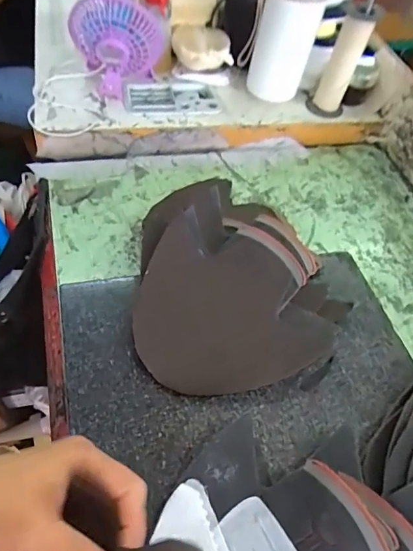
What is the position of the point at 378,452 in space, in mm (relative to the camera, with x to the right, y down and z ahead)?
(139, 145, 351)

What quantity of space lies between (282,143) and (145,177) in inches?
9.25

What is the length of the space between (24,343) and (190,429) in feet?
0.929

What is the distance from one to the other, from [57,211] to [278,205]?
29.7 cm

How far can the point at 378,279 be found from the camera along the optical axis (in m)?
0.530

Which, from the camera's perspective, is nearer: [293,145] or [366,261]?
[366,261]

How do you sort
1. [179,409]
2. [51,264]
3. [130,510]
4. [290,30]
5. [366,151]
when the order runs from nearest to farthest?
[130,510] → [179,409] → [51,264] → [290,30] → [366,151]

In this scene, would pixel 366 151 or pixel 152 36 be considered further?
pixel 366 151

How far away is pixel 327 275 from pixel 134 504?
0.330m

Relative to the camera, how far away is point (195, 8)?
0.662 metres

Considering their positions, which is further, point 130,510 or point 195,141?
point 195,141

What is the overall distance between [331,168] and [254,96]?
6.62 inches

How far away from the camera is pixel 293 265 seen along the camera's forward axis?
0.423 metres

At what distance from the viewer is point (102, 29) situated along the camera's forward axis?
55.9cm

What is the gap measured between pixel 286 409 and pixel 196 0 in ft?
2.023

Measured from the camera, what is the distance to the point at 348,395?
1.312ft

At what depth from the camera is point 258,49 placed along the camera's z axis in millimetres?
654

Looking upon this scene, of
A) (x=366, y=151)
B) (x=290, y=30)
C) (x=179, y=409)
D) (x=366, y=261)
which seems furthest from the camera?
(x=366, y=151)

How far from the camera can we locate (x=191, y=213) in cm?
43.6

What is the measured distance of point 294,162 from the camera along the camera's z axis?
0.650 metres

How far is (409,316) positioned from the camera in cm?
50.6

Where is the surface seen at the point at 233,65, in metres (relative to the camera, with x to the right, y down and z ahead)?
(0.041, -0.336, 0.680)

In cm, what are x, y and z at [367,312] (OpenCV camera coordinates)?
(17.0, 4.0, 45.8)
